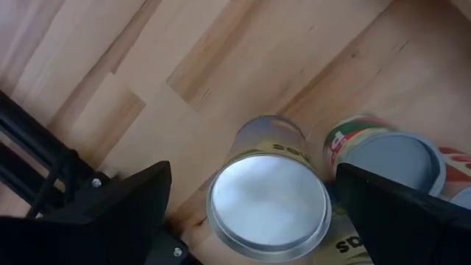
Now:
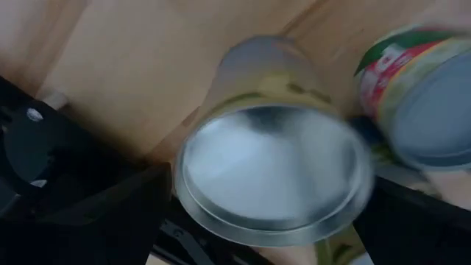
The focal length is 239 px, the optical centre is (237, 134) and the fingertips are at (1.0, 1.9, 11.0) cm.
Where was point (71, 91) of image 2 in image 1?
[122, 164]
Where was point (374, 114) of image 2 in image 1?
[334, 178]
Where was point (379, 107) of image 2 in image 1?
[334, 172]
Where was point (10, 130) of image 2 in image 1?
[78, 195]
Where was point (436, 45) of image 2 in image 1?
[359, 132]
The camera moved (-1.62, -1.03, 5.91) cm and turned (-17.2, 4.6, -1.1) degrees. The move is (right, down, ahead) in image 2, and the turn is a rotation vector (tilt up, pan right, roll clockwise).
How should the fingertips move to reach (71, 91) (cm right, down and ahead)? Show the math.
Match in image 1: (122, 164)
Lens distortion: small
Corrected for the turn = (122, 164) rotated by (17.2, -4.6, 1.1) degrees = (96, 89)
Disparity in x = 96 − 71 = 25 px
Pixels from centre = 96 − 237 = -141 px
Depth = (focal length × move right − pixels from centre × move ahead) / disparity = (239 × (-1.62) − (-141) × 5.91) / 25 = (-387.18 − (-833.31)) / 25 = 446.13 / 25 = 17.8 cm
Right of the camera ≈ -12.5 cm
Down from the camera ≈ -3.3 cm
From the fingertips = (right, down, depth) − fingertips = (-12.5, -3.3, 17.8) − (1.0, 1.9, 11.0) = (-13.5, -5.2, 6.8) cm
Between the fingers? no
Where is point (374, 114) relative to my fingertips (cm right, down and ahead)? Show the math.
Match in image 1: (334, 178)
Lens distortion: small
Corrected for the turn = (334, 178) rotated by (17.2, -4.6, 1.1) degrees = (311, 107)
Disparity in x = 311 − 374 = -63 px
Pixels from centre = 311 − 237 = 74 px
Depth = (focal length × move right − pixels from centre × move ahead) / disparity = (239 × (-1.62) − 74 × 5.91) / (-63) = (-387.18 − 437.34) / (-63) = -824.52 / (-63) = 13.1 cm
Right of the camera = (x − centre x) × depth / focal length = (374 − 237) × 13.1 / 239 = 7.5 cm
Down from the camera = (y − centre y) × depth / focal length = (114 − 134) × 13.1 / 239 = -1.1 cm
From the fingertips = (right, down, depth) − fingertips = (7.5, -1.1, 13.1) − (1.0, 1.9, 11.0) = (6.5, -3.0, 2.1) cm
Between the fingers? no
